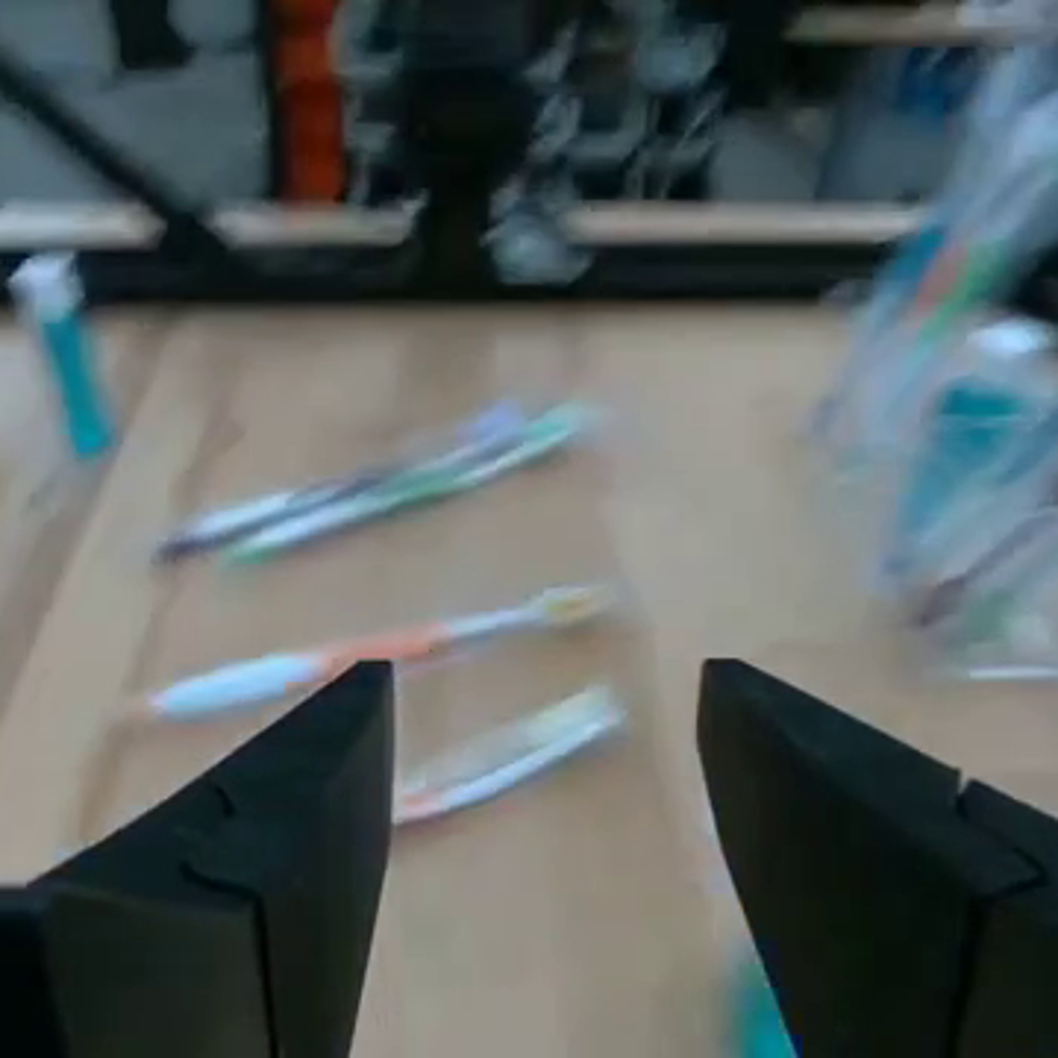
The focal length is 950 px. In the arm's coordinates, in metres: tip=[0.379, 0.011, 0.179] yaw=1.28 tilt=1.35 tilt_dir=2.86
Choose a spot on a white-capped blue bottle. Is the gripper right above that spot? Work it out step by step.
White-capped blue bottle: at (48, 292)
Where the gripper would land: below the picture
Gap right in the picture ≈ -0.197 m
Gap up in the picture ≈ 0.336 m
Picture right, in the arm's axes = (cos(yaw), sin(yaw)) = (cos(1.28), sin(1.28)) = (0.287, 0.958)
Picture up, in the arm's axes = (-sin(yaw), cos(yaw)) = (-0.958, 0.287)
Move = gap right · picture right + gap up · picture up = -0.197 · (0.287, 0.958) + 0.336 · (-0.958, 0.287) = (-0.378, -0.092) m
Target = tip + move = (0.379, 0.011) + (-0.378, -0.092) = (0.001, -0.081) m
Length of the move = √((-0.378)² + (-0.092)²) = 0.389 m
Lined up (within 0.02 m)? 0.389 ≥ 0.02, so no
